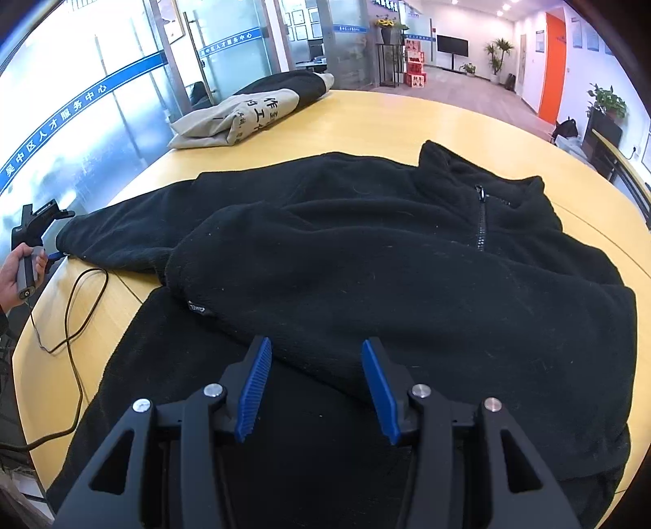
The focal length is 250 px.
Say which is more distant from the camera: point column 244, row 379 or point column 253, row 170.

point column 253, row 170

What's the additional depth of point column 443, row 139 compared with the fleece @ column 390, row 260?

approximately 0.168m

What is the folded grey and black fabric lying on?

The light wood table.

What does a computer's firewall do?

Filters network traffic.

the depth at point column 383, row 89?

approximately 3.047m

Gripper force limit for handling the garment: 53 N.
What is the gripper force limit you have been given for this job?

The gripper force limit is 53 N.

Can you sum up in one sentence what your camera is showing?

A black long-sleeved top with a zip at the collar is spread over a light wood table in an office-like space, with two blue-tipped gripper jaws in front of it.

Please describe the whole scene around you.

You are looking at a curved wooden table with a dark garment laid across it and a rolled or folded grey and black cloth near the far edge. A hand at the left holds a dark device with a cable running from it. Behind the table are glass walls with blue strips, potted plants, a screen and an orange door.

